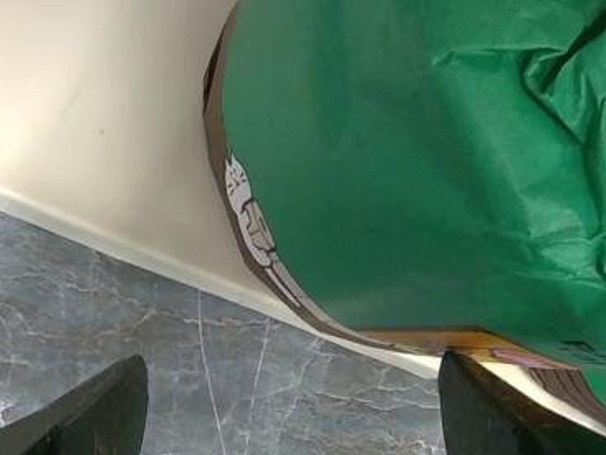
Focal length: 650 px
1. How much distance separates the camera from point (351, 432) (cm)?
21.5
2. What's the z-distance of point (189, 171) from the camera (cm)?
17.8
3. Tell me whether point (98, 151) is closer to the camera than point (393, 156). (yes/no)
no
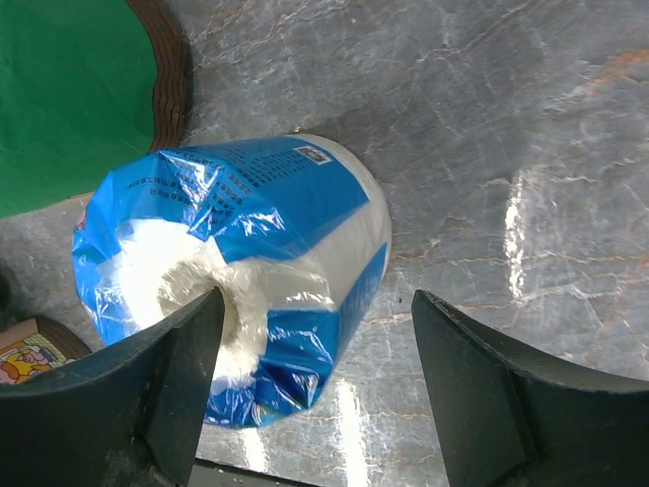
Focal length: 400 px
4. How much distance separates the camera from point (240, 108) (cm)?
22.3
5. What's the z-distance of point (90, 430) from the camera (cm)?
6.3
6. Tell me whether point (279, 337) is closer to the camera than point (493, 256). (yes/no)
yes
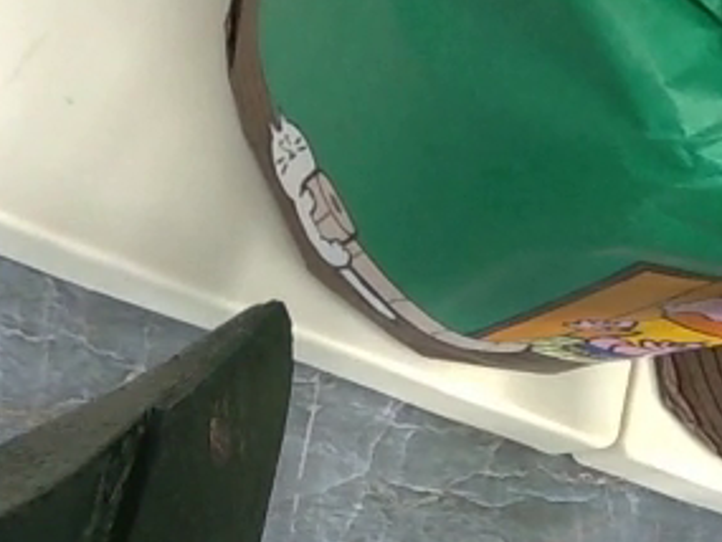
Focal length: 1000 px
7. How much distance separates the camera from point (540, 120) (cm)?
11.3
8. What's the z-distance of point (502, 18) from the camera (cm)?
10.9
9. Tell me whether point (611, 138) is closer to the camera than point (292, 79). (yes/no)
yes
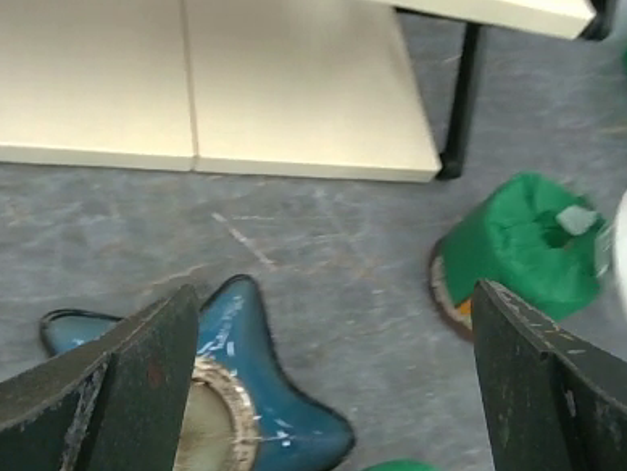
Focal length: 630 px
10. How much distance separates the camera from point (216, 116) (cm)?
53.1
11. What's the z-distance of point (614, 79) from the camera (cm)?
81.7
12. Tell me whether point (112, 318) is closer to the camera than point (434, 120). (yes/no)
yes
